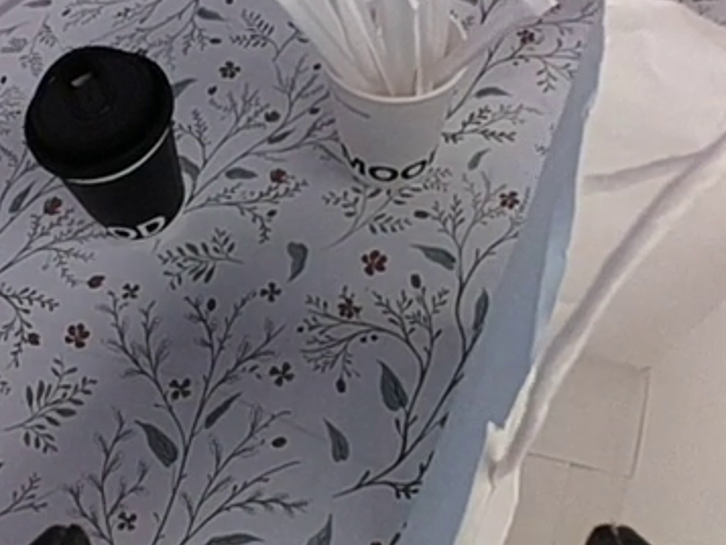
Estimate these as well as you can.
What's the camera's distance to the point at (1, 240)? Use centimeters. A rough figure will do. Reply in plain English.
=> The point at (1, 240) is at a depth of 45 cm.
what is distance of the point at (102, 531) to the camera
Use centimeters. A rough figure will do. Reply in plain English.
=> The point at (102, 531) lies at roughly 37 cm from the camera.
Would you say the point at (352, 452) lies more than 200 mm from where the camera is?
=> Yes
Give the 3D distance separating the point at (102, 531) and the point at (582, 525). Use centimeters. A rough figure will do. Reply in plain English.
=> The direct distance between the point at (102, 531) and the point at (582, 525) works out to 28 cm.
